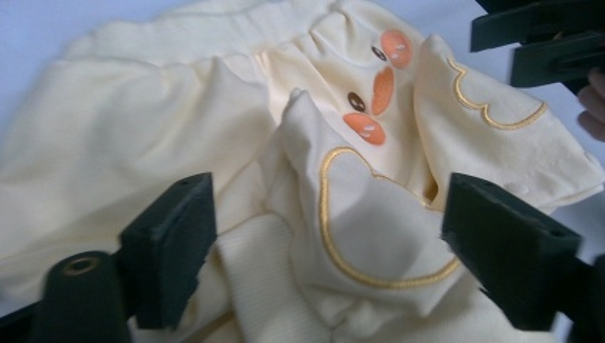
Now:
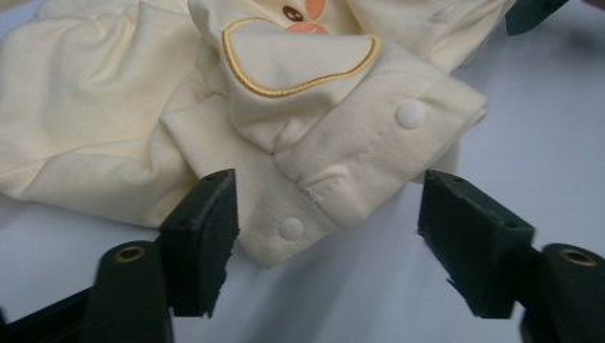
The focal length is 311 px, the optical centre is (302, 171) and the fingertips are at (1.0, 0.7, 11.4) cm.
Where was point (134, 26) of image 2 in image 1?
[204, 89]
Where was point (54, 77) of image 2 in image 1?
[99, 137]
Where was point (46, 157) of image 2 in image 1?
[60, 243]
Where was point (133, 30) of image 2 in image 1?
[201, 95]
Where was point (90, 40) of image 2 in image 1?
[153, 100]
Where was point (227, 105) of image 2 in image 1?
[291, 240]
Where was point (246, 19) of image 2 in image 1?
[340, 147]
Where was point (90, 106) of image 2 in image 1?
[133, 189]
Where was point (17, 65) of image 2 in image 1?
[58, 110]
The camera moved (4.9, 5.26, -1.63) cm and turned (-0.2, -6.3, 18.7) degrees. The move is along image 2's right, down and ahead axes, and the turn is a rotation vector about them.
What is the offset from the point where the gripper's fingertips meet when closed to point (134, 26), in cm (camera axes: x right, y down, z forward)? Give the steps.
Same point in image 1: (204, 89)
Lens distortion: small
With the camera's turn undone = (204, 89) rotated by (0.2, 6.3, -18.7) degrees = (219, 120)
Disparity in y = 120 - 26 = 94 px
Pixels from centre = 120 - 171 = -51 px
Depth = (focal length * move down - pixels from centre * move ahead) / disparity = (311 * 5.26 - (-51) * (-1.63)) / 94 = (1635.86 - 83.13) / 94 = 1552.73 / 94 = 16.5 cm
Right of the camera = (x - centre x) * depth / focal length = (134 - 302) * 16.5 / 311 = -8.9 cm
Down from the camera = (y - centre y) * depth / focal length = (26 - 171) * 16.5 / 311 = -7.7 cm
From the fingertips = (right, down, depth) - fingertips = (-8.9, -7.7, 16.5) - (1.0, 0.7, 11.4) = (-9.9, -8.4, 5.1) cm
If I closed now, would that point be between the fingertips? no
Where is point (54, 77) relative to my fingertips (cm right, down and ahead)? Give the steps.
Same point in image 1: (99, 137)
Lens distortion: small
With the camera's turn undone = (99, 137) rotated by (0.2, 6.3, -18.7) degrees = (144, 195)
Disparity in y = 195 - 77 = 118 px
Pixels from centre = 195 - 171 = 24 px
Depth = (focal length * move down - pixels from centre * move ahead) / disparity = (311 * 5.26 - 24 * (-1.63)) / 118 = (1635.86 - (-39.12)) / 118 = 1674.98 / 118 = 14.2 cm
Right of the camera: about -11.5 cm
Down from the camera: about -4.3 cm
From the fingertips = (right, down, depth) - fingertips = (-11.5, -4.3, 14.2) - (1.0, 0.7, 11.4) = (-12.5, -5.0, 2.8) cm
If I closed now, would that point be between the fingertips? no
